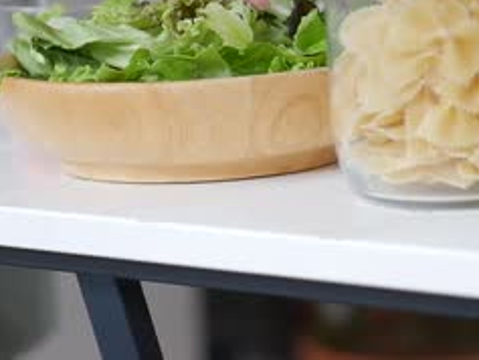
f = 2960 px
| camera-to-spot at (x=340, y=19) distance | 1.4m |
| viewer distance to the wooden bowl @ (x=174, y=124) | 1.5m |
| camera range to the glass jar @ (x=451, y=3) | 1.4m |
